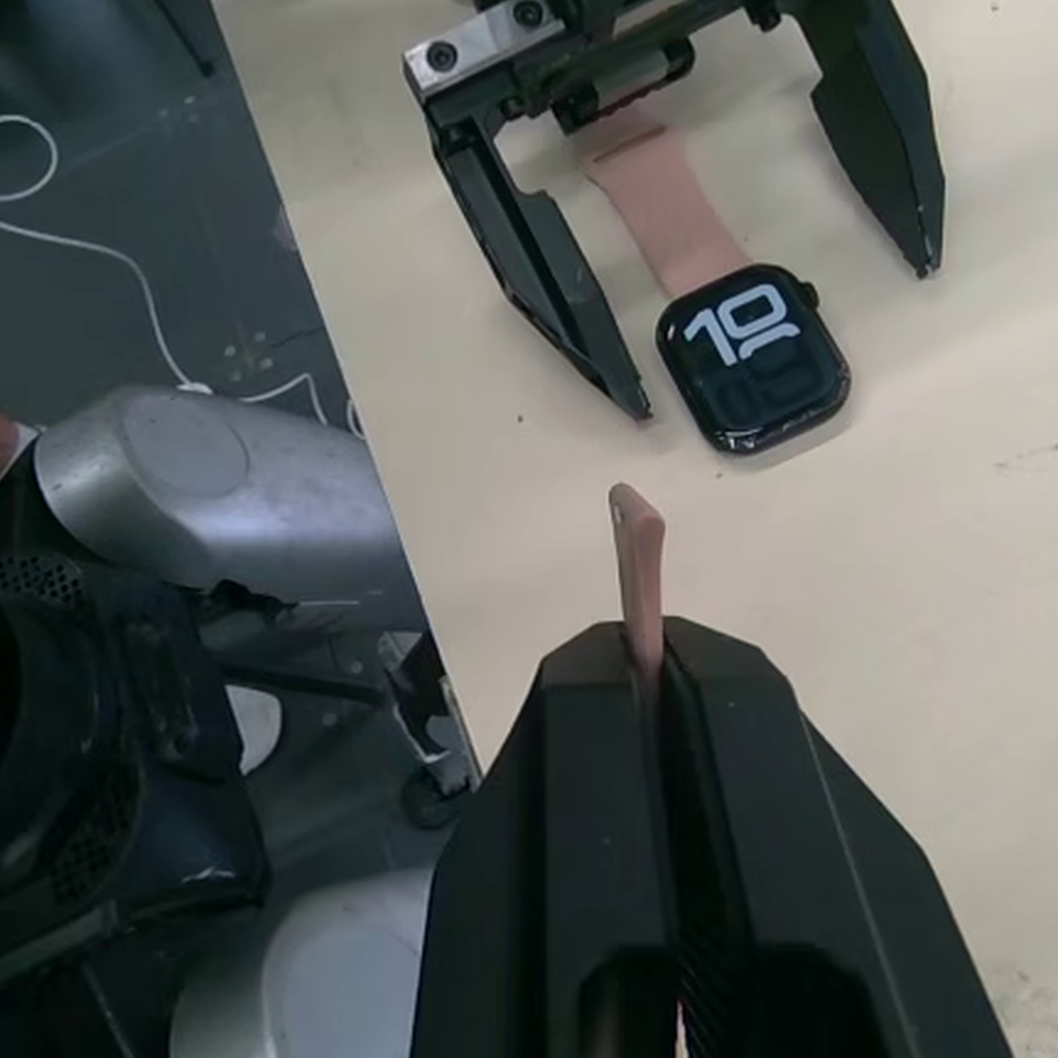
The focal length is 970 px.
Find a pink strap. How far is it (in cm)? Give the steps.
Pixel: (634, 160)
Opposite edges: (624, 221), (695, 181)
Apparent size = √((695 - 624)² + (221 - 181)²) = 81 px
Physical size ≈ 2.1 cm
Depth = focal length × physical size / apparent size = 970 × 2.1 / 81 = 25.1 cm
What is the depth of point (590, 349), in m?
0.222
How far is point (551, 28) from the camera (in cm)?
19.5
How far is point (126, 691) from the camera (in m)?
0.274
